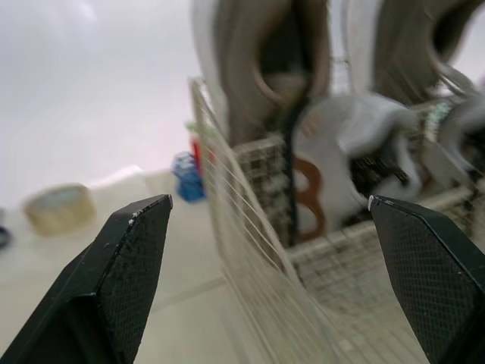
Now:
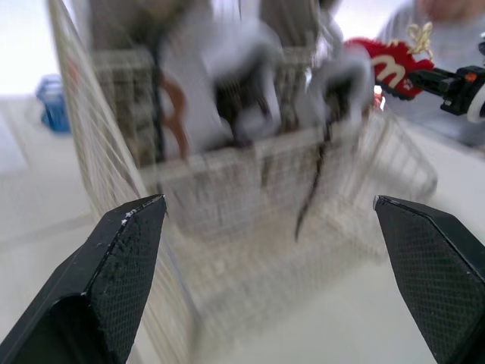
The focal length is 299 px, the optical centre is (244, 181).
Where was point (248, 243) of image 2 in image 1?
[384, 311]
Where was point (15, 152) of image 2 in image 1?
hidden
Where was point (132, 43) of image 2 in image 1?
[265, 131]
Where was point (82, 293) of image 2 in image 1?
on the gripper
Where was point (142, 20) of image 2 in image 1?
[274, 111]
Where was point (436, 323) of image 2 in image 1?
on the gripper
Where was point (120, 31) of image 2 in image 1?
[256, 123]
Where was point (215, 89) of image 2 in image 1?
[350, 165]
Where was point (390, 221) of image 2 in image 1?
on the gripper
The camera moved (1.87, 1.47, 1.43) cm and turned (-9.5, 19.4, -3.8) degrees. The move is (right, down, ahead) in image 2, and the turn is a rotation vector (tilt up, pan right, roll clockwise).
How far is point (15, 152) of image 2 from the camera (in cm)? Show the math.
Same point in image 1: hidden, so can't triangulate
Estimated depth ≈ 38.6 cm
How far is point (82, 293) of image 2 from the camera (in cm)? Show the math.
Same point in image 1: it moves with the camera, so can't triangulate
Estimated depth ≈ 5.4 cm
